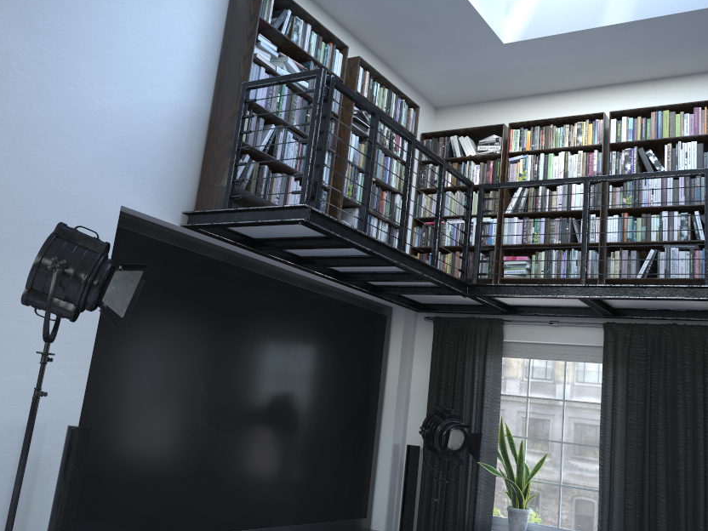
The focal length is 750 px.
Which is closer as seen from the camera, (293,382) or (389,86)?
(293,382)

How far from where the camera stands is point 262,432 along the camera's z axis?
5481mm

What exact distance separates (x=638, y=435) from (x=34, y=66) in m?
4.94

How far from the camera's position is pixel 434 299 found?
6818 mm

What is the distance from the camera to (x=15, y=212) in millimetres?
3707

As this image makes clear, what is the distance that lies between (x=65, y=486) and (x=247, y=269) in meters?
2.03

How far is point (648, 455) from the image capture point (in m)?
5.79

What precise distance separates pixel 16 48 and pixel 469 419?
4.63 meters

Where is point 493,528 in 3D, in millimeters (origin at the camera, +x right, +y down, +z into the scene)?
(1189, 2226, 6551)

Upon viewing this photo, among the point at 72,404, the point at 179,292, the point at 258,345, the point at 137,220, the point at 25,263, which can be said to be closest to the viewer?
the point at 25,263

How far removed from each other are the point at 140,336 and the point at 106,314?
290 millimetres

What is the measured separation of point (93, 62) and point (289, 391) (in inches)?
111

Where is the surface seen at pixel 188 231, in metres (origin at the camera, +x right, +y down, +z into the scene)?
(-1.05, -0.21, 4.76)

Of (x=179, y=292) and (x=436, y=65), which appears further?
(x=436, y=65)

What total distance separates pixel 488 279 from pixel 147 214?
3.30m

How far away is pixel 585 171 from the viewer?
6.38 m

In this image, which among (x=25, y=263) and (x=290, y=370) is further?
(x=290, y=370)

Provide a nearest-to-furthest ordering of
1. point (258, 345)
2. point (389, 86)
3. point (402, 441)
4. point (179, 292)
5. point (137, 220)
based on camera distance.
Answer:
point (137, 220)
point (179, 292)
point (258, 345)
point (389, 86)
point (402, 441)

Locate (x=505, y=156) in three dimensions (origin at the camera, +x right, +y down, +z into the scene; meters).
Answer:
(1.38, -1.00, 6.86)

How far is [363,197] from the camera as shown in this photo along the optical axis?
186 inches

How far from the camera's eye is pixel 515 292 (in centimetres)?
578

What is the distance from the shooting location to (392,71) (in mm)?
6879

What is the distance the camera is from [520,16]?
6.13 metres
